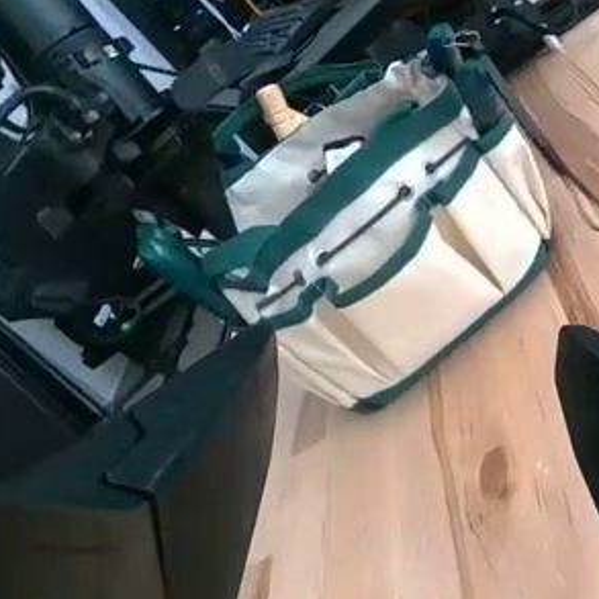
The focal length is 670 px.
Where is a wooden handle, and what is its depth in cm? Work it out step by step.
Pixel: (279, 111)
Edge pixels: (257, 89), (295, 132)
Span in pixels = sqrt((295 - 257)^2 + (132 - 89)^2) = 57 px
Physical span ≈ 4.1 cm
Depth = focal length * physical span / span in pixels = 670 * 4.1 / 57 = 48.2 cm
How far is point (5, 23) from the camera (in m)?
0.378
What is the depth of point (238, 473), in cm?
8.3
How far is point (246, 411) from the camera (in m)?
0.084
